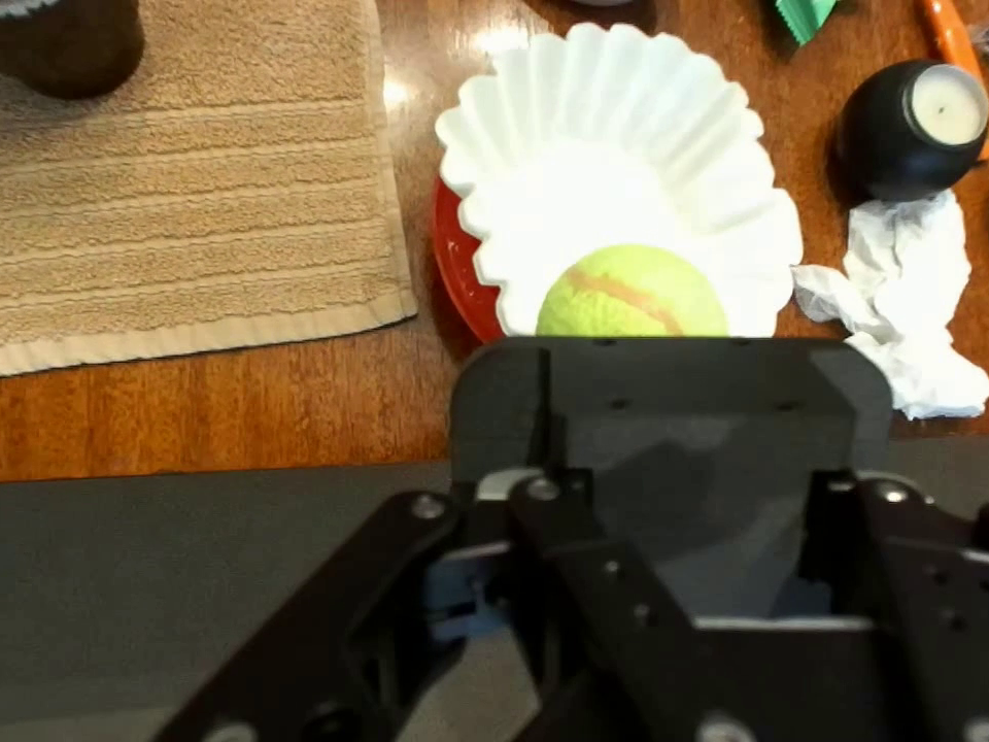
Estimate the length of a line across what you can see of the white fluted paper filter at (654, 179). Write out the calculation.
Real size ≈ 13.1 cm
Edge pixels: (441, 178), (773, 181)
Apparent size = sqrt((773 - 441)^2 + (181 - 178)^2) = 332 px
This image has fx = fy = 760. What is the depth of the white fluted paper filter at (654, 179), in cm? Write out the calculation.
Distance from the camera = focal length * real size / apparent size = 760 * 13.1 / 332 = 30.0 cm
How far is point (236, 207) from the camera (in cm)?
33.3
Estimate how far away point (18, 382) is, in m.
0.313
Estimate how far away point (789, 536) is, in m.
0.141
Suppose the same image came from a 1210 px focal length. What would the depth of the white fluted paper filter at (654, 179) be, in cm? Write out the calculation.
Distance from the camera = focal length * real size / apparent size = 1210 * 13.1 / 332 = 47.7 cm
